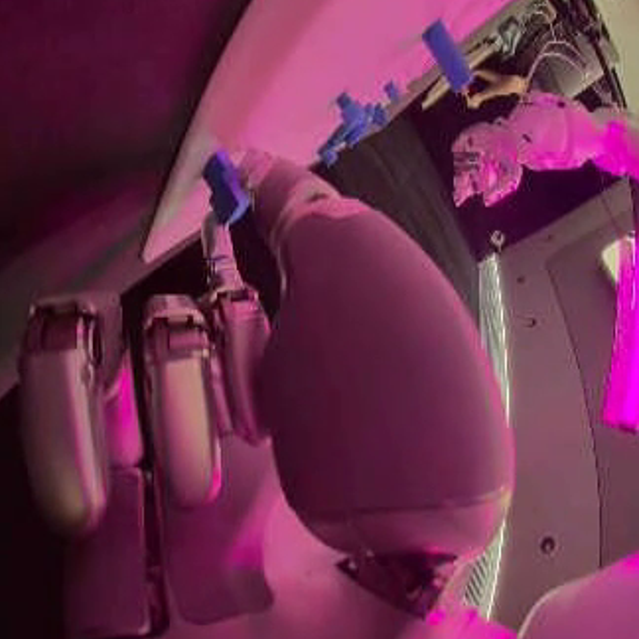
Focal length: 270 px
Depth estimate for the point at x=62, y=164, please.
4.9 cm
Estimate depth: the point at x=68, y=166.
5.2 cm
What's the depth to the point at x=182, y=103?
7.2 cm
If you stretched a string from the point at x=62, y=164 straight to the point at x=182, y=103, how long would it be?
4.5 cm
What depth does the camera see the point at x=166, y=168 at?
9.9 cm
